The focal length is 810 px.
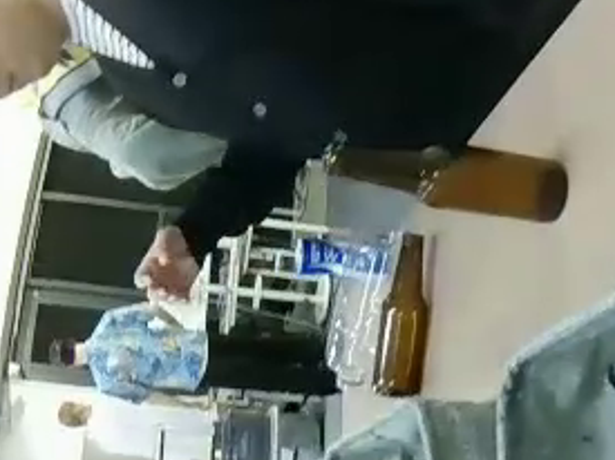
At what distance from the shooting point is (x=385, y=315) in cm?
92.6

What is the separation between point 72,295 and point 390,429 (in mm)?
6067

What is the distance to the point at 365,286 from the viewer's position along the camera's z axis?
122.7 centimetres

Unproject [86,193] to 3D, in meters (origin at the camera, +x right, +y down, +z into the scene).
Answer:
(-1.822, -0.315, 6.476)

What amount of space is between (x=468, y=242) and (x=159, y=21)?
1.319 feet

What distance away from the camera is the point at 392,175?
24.56 inches

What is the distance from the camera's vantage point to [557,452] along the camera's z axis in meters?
0.490

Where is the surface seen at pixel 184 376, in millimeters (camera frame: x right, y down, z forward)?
(-714, 820, 4529)

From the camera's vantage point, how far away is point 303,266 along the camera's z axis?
1.125 meters

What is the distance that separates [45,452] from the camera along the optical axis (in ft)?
19.536

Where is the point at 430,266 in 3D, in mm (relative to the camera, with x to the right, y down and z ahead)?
(144, 43, 943)

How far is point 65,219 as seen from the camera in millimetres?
6585

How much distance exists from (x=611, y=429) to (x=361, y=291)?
0.773 meters

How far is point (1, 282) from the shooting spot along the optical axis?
613.9 cm

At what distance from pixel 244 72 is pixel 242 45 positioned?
0.107 ft

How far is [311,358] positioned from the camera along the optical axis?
4847 millimetres
